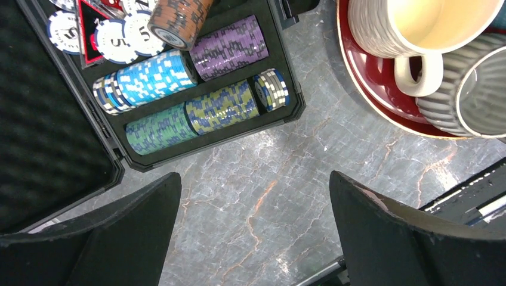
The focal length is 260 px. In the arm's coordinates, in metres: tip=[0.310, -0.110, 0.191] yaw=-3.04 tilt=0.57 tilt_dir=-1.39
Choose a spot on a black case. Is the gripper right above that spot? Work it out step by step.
Black case: pixel (58, 114)
Where the gripper would land: (260, 122)
Gap right in the picture ≈ -0.213 m
Gap up in the picture ≈ 0.010 m
Picture right, in the arm's axes = (cos(yaw), sin(yaw)) = (cos(-3.04), sin(-3.04)) = (-0.995, -0.101)
Picture up, in the arm's axes = (-sin(yaw), cos(yaw)) = (0.101, -0.995)
Move = gap right × picture right + gap up × picture up = -0.213 × (-0.995, -0.101) + 0.010 × (0.101, -0.995) = (0.213, 0.012) m
Goal = tip + move = (0.310, -0.110) + (0.213, 0.012) = (0.523, -0.098) m
Length of the move = √(0.213² + 0.012²) = 0.213 m
Lined up (within 0.02 m)? 0.213 ≥ 0.02, so no
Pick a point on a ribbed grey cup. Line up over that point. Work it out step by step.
Ribbed grey cup: pixel (480, 86)
Where the gripper would land: (260, 122)
Gap right in the picture ≈ 0.242 m
Gap up in the picture ≈ 0.035 m
Picture right, in the arm's axes = (cos(yaw), sin(yaw)) = (cos(-3.04), sin(-3.04)) = (-0.995, -0.101)
Picture up, in the arm's axes = (-sin(yaw), cos(yaw)) = (0.101, -0.995)
Move = gap right × picture right + gap up × picture up = 0.242 × (-0.995, -0.101) + 0.035 × (0.101, -0.995) = (-0.237, -0.059) m
Goal = tip + move = (0.310, -0.110) + (-0.237, -0.059) = (0.073, -0.169) m
Length of the move = √((-0.237)² + (-0.059)²) = 0.244 m
Lined up to begin with (within 0.02 m)? 0.244 ≥ 0.02, so no
